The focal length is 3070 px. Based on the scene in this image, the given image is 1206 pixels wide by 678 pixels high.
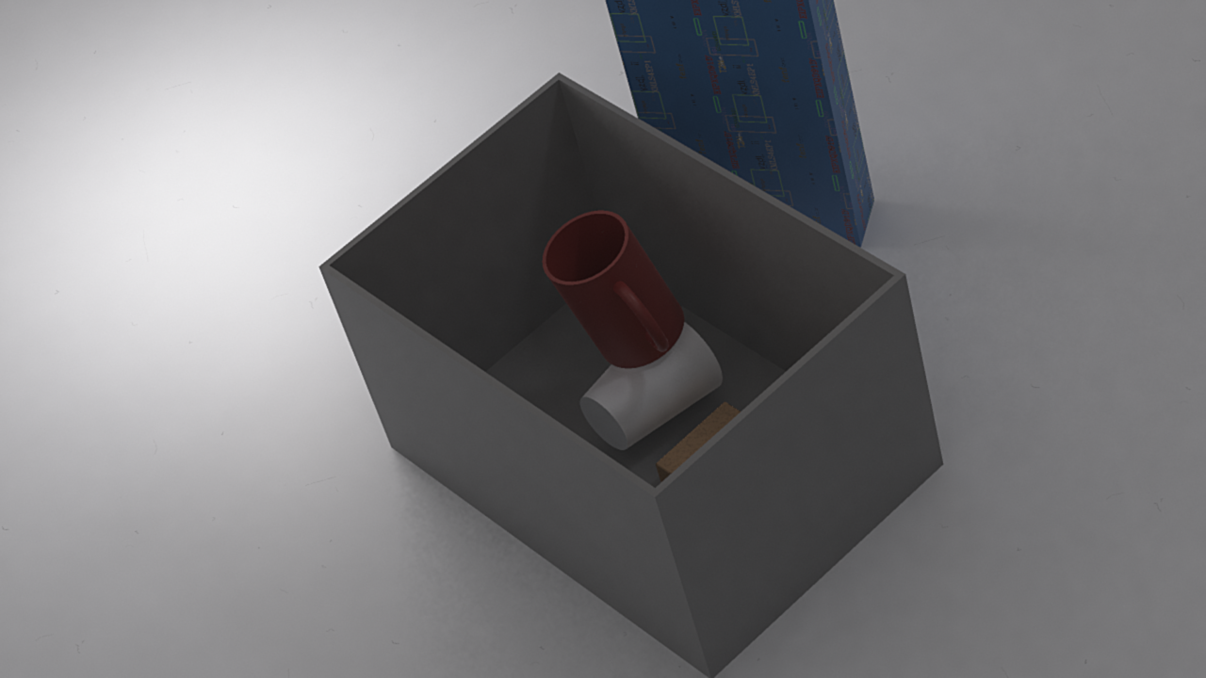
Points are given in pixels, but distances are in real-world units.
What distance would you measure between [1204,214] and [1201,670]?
1.500ft

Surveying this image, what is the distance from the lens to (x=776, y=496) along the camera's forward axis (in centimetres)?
225.6

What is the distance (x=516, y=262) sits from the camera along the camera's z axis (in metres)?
2.528

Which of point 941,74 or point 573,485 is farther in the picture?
point 941,74

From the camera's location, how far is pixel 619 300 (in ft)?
7.783

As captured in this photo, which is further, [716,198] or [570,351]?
[570,351]

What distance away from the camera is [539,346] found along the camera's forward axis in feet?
8.436

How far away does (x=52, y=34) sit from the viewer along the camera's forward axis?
2.990 m

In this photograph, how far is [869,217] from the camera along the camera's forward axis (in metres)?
2.593

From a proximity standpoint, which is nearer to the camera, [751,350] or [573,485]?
[573,485]

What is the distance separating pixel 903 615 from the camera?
90.98 inches

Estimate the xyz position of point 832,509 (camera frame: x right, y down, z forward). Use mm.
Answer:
(173, 129, 2318)

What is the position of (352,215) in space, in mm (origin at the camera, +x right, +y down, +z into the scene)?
(-222, -110, 2730)

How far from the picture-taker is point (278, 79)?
2.875m

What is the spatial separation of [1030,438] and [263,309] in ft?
2.277

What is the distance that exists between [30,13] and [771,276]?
968 mm

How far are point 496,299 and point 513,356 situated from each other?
6.2 cm

